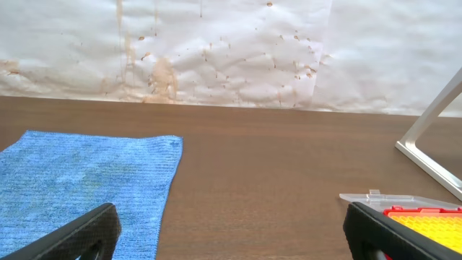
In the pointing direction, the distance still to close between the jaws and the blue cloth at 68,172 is 20.6 centimeters.
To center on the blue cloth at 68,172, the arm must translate left.
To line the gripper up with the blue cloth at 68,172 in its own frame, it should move 25.8 centimeters left and 14.4 centimeters down.
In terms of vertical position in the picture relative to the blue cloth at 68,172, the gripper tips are further down.
